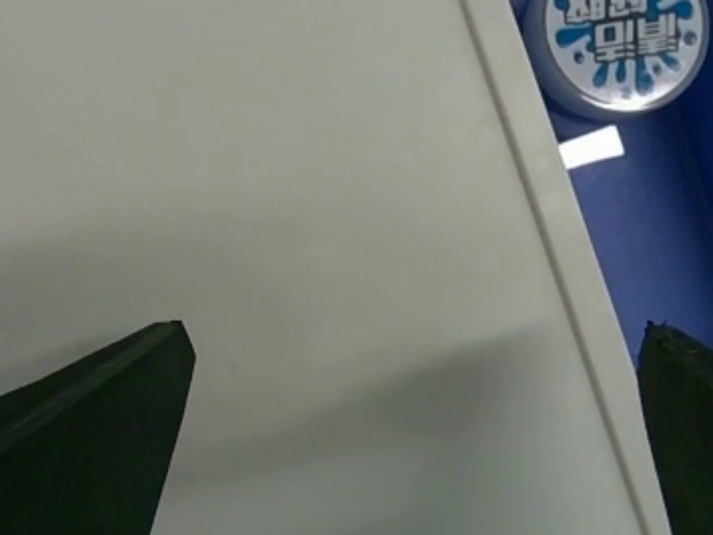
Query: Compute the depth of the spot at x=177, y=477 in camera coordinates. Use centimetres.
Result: 18.5 centimetres
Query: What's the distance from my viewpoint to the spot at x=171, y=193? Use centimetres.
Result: 18.3 centimetres
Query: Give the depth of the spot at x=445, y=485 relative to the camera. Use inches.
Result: 7.3 inches
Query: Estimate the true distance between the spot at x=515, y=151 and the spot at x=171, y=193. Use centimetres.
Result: 8.0 centimetres
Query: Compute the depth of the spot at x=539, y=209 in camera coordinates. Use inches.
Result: 7.2 inches
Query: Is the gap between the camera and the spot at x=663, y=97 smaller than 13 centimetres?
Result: Nope
